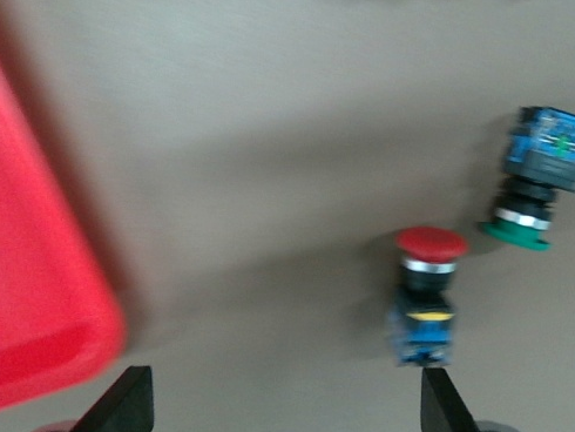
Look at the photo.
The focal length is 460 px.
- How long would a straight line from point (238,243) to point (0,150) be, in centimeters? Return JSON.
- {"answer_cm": 13.7}
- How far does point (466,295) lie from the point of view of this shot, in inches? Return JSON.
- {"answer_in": 11.5}
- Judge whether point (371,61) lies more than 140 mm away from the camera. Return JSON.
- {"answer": true}
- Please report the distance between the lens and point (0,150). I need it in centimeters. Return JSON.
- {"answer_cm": 25.2}
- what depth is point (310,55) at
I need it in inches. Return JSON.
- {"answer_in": 9.7}
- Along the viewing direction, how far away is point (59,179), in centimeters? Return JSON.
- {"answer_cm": 26.0}
